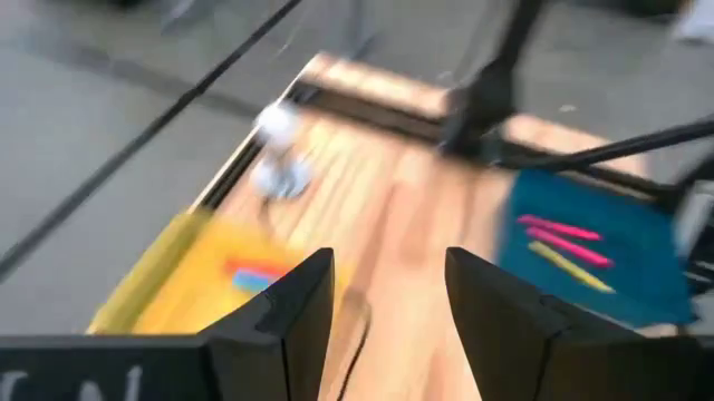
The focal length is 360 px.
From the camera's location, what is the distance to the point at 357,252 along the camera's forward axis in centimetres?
56.0

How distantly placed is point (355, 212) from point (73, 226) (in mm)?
1449

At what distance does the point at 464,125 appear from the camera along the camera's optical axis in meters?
0.659

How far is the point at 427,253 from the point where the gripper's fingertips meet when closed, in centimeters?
47.6

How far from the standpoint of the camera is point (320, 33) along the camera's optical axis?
252.4 centimetres

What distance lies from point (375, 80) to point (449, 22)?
240.6 cm

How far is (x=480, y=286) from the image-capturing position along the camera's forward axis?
0.270ft

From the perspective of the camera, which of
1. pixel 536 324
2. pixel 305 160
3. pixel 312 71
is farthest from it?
pixel 312 71

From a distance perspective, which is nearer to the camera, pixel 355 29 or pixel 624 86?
pixel 355 29

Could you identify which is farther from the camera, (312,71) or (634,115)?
(634,115)

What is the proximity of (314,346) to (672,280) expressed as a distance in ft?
2.112

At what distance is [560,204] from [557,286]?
151mm

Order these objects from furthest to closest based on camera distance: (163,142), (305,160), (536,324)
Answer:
(163,142), (305,160), (536,324)

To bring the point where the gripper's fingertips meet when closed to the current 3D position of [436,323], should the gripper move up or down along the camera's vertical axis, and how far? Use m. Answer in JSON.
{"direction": "down", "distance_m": 0.149}

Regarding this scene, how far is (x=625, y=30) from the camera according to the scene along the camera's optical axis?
3044 mm

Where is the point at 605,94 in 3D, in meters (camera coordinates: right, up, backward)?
(1.694, 0.760, -2.470)

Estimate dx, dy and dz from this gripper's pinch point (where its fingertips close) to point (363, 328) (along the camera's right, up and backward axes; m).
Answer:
(-0.006, -0.150, -0.381)

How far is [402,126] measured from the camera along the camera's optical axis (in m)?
0.730

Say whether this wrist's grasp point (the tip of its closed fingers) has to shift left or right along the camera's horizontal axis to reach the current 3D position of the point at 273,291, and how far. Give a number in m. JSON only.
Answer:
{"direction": "left", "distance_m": 0.028}

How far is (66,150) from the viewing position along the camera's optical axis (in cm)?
169.5

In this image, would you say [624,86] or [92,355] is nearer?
[92,355]

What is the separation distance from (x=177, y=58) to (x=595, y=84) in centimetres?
280.7

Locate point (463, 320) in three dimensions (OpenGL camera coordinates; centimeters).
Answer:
(2.6, -3.0, -9.2)

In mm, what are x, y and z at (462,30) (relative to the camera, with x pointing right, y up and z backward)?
(793, 1344, -2781)

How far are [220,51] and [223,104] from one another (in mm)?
530

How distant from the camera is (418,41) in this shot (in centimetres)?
261.8

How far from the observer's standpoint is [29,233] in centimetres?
142.6
